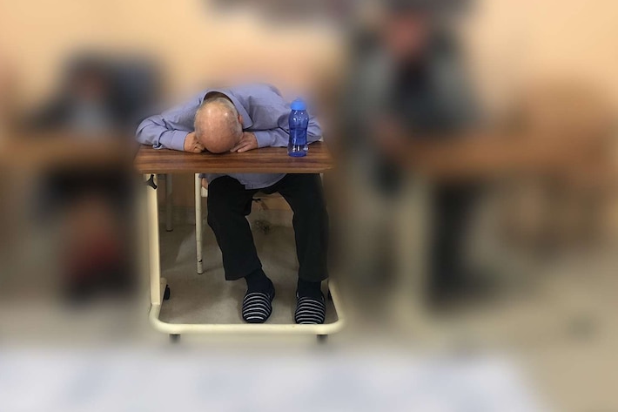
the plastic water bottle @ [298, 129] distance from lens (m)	3.35
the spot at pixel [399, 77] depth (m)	2.74
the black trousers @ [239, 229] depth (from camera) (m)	3.78
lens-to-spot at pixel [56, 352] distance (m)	3.41
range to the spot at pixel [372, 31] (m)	2.74
